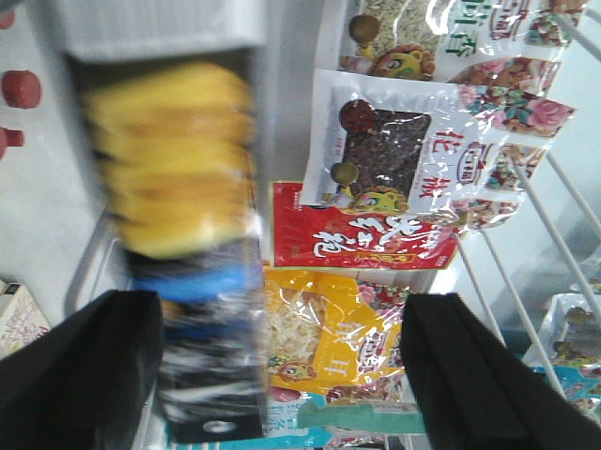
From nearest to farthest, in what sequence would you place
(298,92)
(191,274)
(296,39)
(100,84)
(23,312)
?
(100,84) → (191,274) → (296,39) → (298,92) → (23,312)

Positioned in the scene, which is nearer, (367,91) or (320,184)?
(367,91)

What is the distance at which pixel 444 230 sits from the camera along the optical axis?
0.512 metres

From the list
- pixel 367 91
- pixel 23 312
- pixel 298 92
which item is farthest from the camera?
pixel 23 312

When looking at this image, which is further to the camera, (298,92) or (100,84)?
(298,92)

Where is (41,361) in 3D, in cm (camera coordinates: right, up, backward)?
(-4.3, -2.7, -8.2)

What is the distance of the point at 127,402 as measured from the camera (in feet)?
0.304

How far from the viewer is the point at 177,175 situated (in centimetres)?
12.4

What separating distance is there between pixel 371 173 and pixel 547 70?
15.7cm

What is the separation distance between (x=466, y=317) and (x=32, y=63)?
1.531 ft

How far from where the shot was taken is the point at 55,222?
0.597 m

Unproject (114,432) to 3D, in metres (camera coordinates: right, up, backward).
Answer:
(-0.031, -0.039, -0.083)

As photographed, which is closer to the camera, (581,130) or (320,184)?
(320,184)

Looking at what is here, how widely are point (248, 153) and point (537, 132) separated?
317 mm

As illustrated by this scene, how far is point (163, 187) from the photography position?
0.125m

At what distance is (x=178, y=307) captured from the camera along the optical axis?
14.7cm

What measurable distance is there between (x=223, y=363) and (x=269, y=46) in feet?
1.051

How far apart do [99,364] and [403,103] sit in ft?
1.024

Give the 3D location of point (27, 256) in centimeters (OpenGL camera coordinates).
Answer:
(-36.0, -6.5, -64.4)

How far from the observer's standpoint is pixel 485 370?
0.281 feet

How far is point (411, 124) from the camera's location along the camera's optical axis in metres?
0.363

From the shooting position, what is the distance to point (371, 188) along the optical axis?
1.312 feet

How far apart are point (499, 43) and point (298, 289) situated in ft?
1.284
